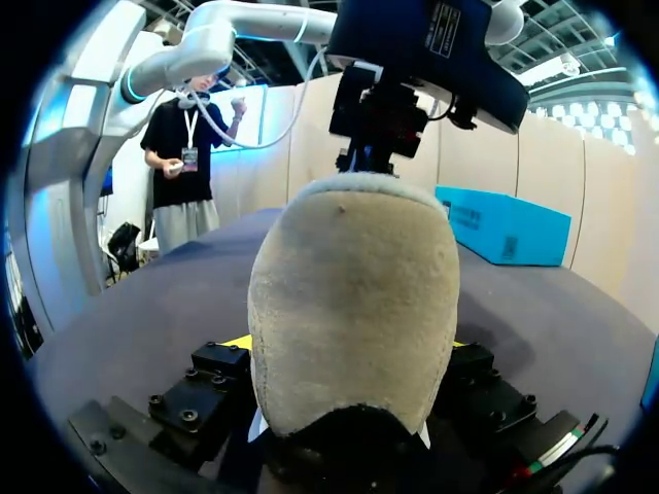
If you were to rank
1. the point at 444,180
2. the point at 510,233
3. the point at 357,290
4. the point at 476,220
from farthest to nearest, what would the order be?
the point at 444,180
the point at 476,220
the point at 510,233
the point at 357,290

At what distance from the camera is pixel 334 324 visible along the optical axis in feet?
0.174

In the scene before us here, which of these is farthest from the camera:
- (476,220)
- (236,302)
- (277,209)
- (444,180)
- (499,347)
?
(444,180)

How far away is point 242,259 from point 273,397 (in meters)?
0.299

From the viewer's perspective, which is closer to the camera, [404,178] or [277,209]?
[277,209]

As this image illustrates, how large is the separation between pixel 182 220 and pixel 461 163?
6.897ft

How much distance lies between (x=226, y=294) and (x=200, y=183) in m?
0.958

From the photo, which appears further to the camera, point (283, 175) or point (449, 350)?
point (283, 175)

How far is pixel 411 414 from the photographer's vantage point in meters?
0.054

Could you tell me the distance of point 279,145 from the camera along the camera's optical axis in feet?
5.798

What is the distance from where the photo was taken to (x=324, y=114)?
61.47 inches

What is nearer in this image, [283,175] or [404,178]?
[404,178]

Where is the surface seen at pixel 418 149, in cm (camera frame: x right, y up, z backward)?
(63.0, 87.4, -160.5)

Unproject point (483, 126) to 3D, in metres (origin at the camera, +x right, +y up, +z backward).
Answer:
(1.260, 1.149, -1.406)

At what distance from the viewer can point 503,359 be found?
0.133 meters

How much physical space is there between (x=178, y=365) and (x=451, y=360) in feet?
0.575

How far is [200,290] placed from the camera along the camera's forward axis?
216 mm

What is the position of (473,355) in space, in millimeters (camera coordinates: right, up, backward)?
(53, -42, -70)

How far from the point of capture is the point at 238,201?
73.76 inches

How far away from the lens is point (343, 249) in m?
0.053

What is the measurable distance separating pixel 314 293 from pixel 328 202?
0.92 inches

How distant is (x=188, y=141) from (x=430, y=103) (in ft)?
6.208

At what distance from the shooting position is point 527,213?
0.323m
